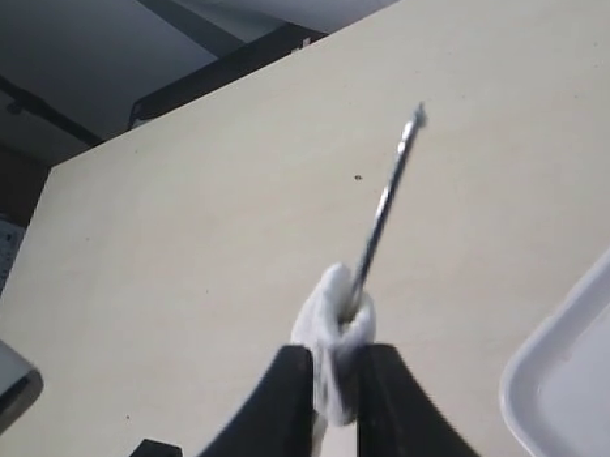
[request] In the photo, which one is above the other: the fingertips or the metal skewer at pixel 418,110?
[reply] the metal skewer at pixel 418,110
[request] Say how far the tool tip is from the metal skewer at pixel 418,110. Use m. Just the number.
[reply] 0.401
